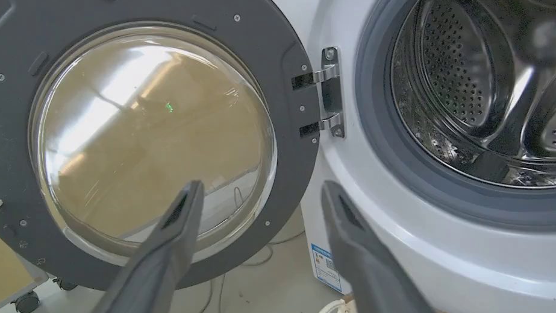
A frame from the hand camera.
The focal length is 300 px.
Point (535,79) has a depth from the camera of 23.5 inches.
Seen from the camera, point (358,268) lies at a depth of 3.1 inches.
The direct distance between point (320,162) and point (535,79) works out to 17.9 inches.
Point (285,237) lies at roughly 36.7 inches from the camera.
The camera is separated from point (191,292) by 30.7 inches.
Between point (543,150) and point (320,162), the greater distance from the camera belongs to point (543,150).
